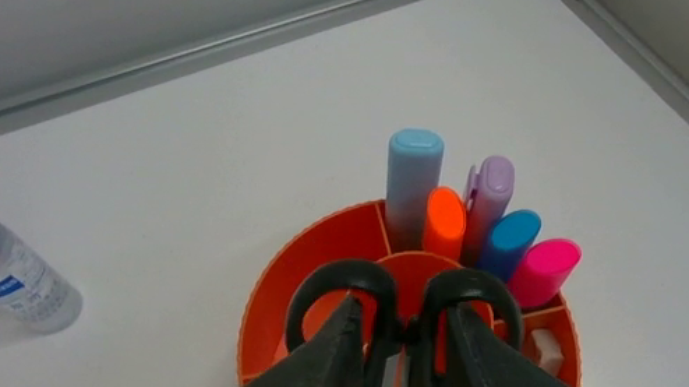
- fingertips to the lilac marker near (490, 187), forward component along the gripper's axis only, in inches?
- 3.0 inches
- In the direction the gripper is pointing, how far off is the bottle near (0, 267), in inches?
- 3.1 inches
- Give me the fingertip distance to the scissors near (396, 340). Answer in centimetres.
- 1.0 centimetres
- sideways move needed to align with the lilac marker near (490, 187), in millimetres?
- 34 millimetres to the right
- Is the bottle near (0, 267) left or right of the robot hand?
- left
